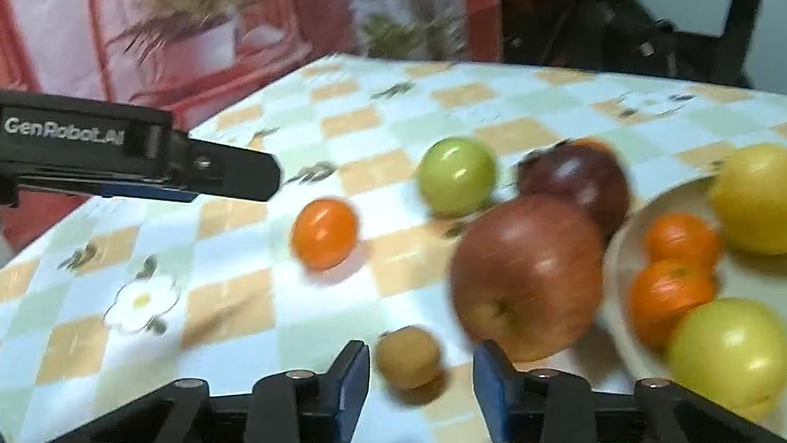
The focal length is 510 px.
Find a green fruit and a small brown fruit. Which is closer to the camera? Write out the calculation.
Green fruit: at (457, 176), depth ≈ 27.9 cm
Small brown fruit: at (409, 357), depth ≈ 18.5 cm
Depths: 18.5 < 27.9
Answer: small brown fruit
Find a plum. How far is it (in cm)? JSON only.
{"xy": [577, 181], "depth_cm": 22.1}
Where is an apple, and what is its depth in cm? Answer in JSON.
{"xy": [527, 279], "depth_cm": 17.2}
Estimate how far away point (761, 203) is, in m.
0.196
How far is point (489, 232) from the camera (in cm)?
18.4
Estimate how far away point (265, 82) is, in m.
0.969
